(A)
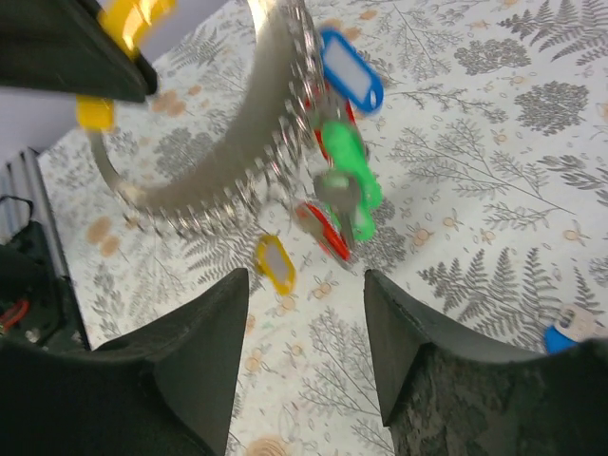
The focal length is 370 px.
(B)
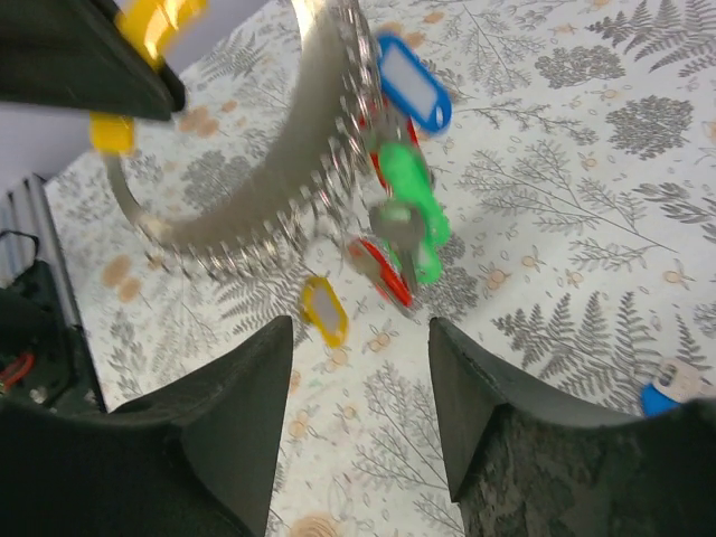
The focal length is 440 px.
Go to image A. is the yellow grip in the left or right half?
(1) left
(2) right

1

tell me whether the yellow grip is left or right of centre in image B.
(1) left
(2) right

1

